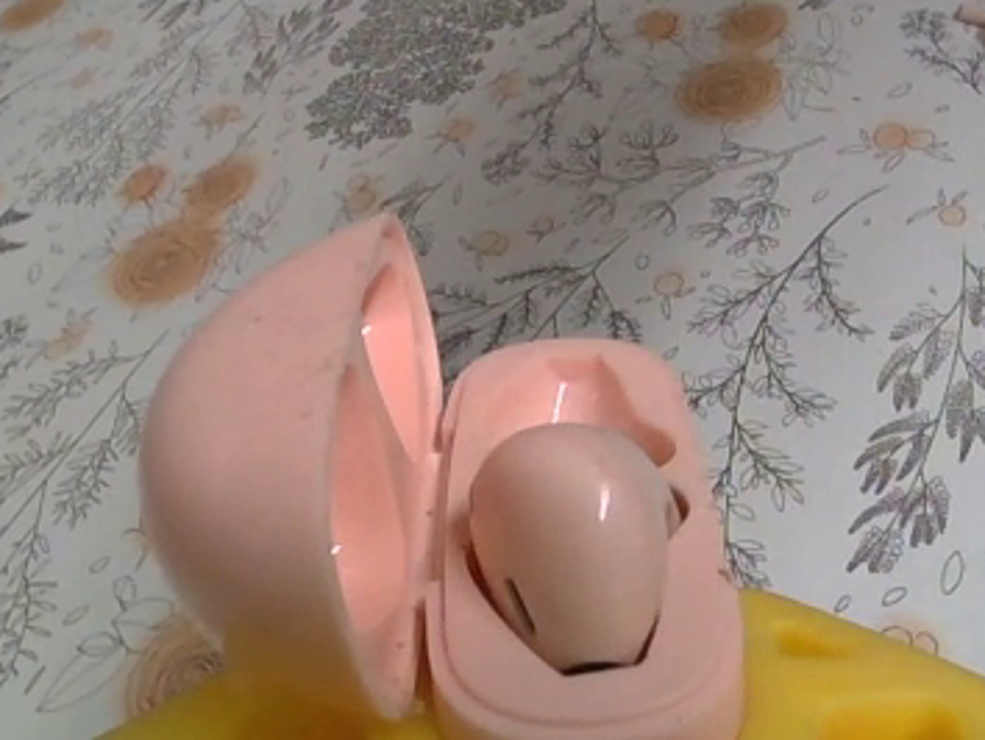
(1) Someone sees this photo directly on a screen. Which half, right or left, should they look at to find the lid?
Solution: Left.
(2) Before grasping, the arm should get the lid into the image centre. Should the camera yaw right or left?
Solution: Left.
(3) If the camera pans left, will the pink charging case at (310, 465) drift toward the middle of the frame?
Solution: Yes.
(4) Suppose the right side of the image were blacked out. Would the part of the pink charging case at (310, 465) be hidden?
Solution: No.
